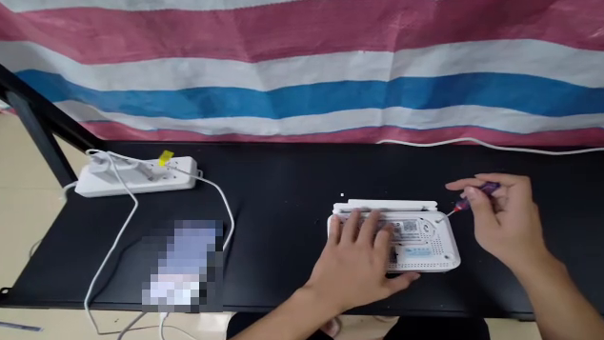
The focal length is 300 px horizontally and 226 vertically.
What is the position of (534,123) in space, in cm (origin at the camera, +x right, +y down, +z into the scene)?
(39.1, -10.3, 49.3)

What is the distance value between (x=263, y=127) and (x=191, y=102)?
120mm

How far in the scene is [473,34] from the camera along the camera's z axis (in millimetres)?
370

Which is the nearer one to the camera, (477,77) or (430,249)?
(430,249)

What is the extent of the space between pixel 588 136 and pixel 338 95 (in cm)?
46.4

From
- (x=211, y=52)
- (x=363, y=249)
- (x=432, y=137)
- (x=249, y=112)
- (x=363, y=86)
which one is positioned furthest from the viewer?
(x=432, y=137)

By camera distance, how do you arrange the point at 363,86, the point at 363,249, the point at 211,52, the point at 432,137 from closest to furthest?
1. the point at 363,249
2. the point at 211,52
3. the point at 363,86
4. the point at 432,137

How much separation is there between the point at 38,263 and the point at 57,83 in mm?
385

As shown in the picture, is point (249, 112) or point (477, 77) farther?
point (249, 112)

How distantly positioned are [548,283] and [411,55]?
389 mm

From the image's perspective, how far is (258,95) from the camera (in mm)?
481

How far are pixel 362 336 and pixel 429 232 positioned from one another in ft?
2.602

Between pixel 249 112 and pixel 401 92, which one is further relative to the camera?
pixel 249 112

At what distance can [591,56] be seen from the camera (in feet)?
1.176

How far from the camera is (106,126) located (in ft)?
2.227

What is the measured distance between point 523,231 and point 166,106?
539 millimetres

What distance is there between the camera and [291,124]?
55.0 centimetres

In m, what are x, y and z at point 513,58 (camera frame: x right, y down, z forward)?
(0.270, -0.186, 0.394)

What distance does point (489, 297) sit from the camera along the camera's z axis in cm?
38.2

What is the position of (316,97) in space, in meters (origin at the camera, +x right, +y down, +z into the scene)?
(0.025, -0.142, 0.489)

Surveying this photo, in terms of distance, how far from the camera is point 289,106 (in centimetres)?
50.6

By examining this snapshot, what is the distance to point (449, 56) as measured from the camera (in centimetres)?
40.4

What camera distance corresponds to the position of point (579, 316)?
0.831 ft
